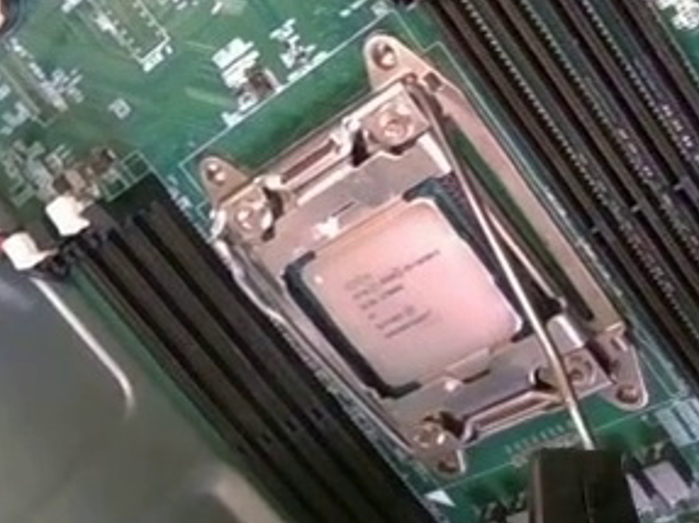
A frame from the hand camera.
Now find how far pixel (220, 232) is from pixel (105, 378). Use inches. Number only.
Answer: 2.4
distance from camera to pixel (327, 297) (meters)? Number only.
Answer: 0.231
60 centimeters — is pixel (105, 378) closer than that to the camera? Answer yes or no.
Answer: yes
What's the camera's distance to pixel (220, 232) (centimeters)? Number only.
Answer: 24.2
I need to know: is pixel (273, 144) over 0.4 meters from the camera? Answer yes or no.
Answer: no
